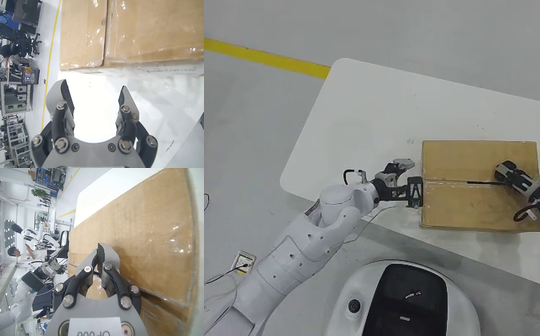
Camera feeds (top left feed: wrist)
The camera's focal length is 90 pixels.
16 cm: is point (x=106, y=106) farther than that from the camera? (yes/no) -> yes
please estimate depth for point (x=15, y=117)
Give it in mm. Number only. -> 4268
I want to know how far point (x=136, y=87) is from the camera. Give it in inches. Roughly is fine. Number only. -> 10
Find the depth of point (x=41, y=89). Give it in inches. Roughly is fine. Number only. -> 92
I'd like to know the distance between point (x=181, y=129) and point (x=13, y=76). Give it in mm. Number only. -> 3473
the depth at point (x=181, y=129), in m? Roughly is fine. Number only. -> 0.19
